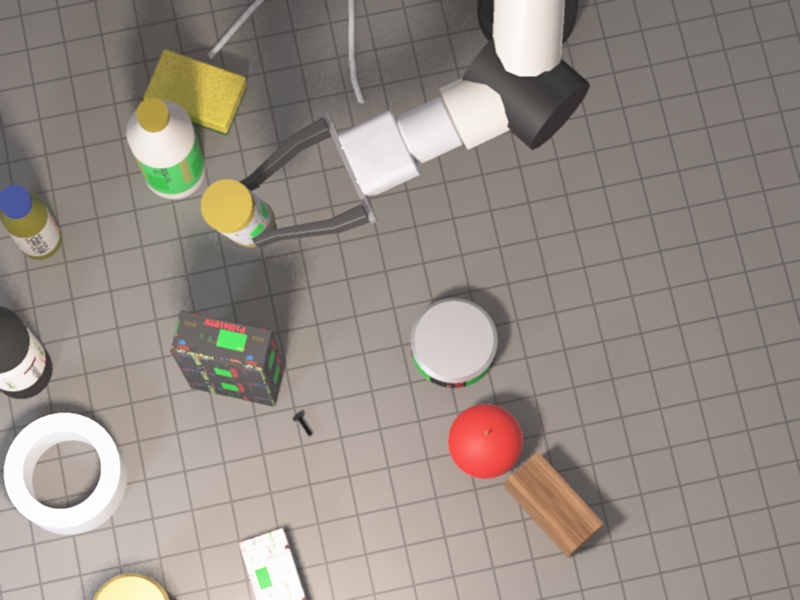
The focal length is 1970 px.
What's the straight distance from the box at <228, 358> over to the bottle at <166, 148> in meters? Return JSON.
Answer: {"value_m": 0.23}
the depth at the box at <228, 358> in meters? Return JSON.
Answer: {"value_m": 1.79}
Quick one: depth of the spot at <438, 365> in meters? Return JSON.
Answer: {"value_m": 1.92}
The can at <453, 343> is how far from the camera in meters? Return JSON.
Answer: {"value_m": 1.92}
